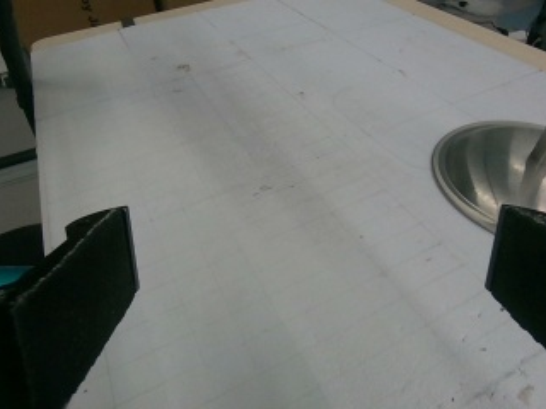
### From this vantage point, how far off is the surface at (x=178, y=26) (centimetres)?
Approx. 54.2 cm

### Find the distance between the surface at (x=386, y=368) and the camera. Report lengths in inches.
Approx. 7.6 in

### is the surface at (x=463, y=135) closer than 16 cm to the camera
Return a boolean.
False

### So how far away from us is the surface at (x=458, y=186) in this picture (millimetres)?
Approx. 277 mm

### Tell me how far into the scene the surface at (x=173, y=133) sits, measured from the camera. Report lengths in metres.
Approx. 0.351 m

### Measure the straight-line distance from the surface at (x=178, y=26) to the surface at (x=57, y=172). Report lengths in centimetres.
Approx. 32.7 cm

